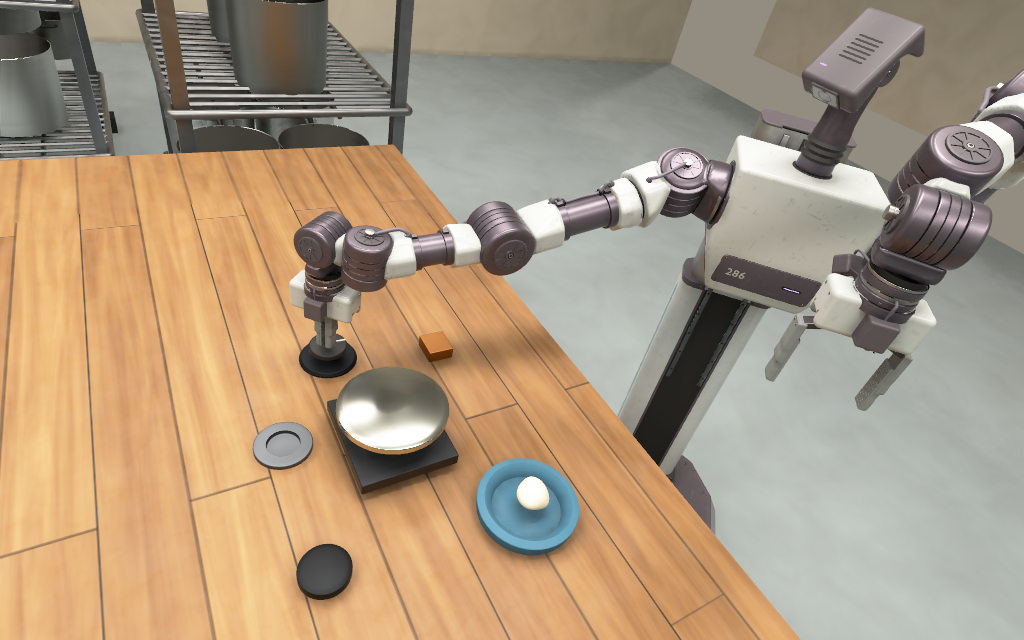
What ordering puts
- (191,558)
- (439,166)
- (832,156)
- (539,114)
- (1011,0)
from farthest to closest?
(1011,0), (539,114), (439,166), (832,156), (191,558)

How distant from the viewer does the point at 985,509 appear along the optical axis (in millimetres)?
2244

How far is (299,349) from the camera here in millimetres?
1107

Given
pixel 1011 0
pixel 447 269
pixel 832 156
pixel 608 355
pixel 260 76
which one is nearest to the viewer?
pixel 832 156

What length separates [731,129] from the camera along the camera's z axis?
17.347ft

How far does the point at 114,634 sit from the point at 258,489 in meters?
0.234

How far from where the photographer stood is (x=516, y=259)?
982mm

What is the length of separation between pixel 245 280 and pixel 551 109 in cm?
401.6

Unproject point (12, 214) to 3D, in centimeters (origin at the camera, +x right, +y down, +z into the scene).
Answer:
(-106.2, -22.4, 125.1)

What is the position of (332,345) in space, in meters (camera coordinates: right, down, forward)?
(-0.322, 0.046, 1.054)

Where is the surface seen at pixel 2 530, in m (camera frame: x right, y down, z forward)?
(-0.660, 0.273, 0.762)

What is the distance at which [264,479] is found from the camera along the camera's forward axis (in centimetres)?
88.7

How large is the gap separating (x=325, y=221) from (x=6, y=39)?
252.2cm

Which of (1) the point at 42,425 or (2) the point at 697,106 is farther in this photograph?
(2) the point at 697,106

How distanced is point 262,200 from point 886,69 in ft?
4.351

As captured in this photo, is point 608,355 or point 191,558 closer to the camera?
point 191,558

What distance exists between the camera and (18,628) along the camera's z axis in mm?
683

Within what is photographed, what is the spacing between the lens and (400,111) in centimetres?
193.1

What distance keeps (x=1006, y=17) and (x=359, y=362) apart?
7.412m

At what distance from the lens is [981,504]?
226.0 centimetres

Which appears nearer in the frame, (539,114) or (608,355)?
(608,355)

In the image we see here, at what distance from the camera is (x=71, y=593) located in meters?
0.721

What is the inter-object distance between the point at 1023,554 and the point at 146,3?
12.316ft
